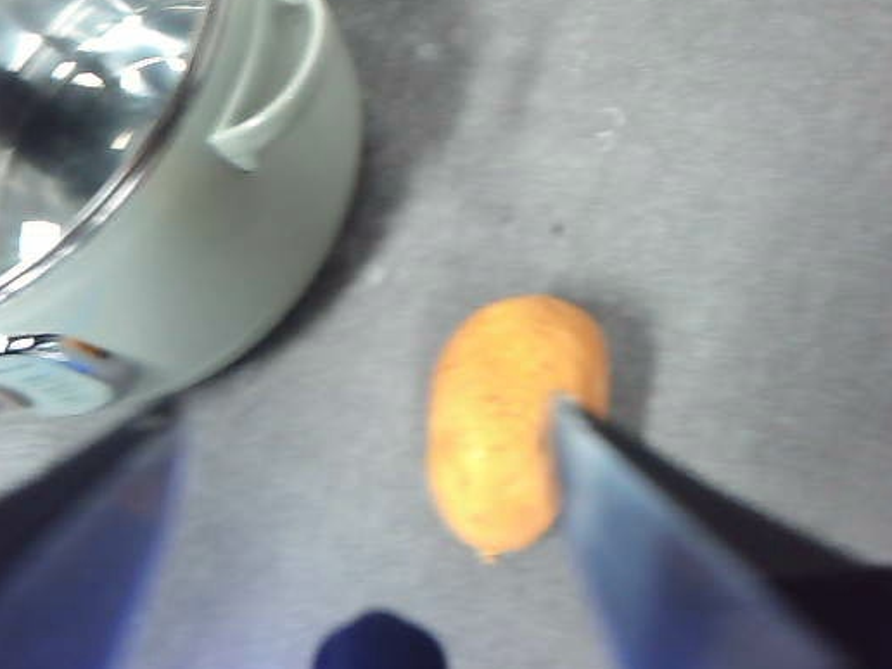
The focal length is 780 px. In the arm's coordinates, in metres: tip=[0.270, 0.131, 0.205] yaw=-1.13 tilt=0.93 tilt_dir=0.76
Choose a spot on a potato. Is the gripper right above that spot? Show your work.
Potato: at (524, 351)
Spot straight below the gripper: (566, 563)
Error right in the image ~ 0.003 m
Error up in the image ~ 0.064 m
Image right, in the arm's axes = (cos(yaw), sin(yaw)) = (cos(-1.13), sin(-1.13)) = (0.427, -0.904)
Image up, in the arm's axes = (-sin(yaw), cos(yaw)) = (0.904, 0.427)
Move = error right * image right + error up * image up = 0.003 * (0.427, -0.904) + 0.064 * (0.904, 0.427) = (0.059, 0.025) m
New position = tip + move = (0.270, 0.131) + (0.059, 0.025) = (0.329, 0.156) m
Length of the move = sqrt(0.059**2 + 0.025**2) = 0.064 m
Lined up (within 0.02 m)? 0.064 >= 0.02, so no
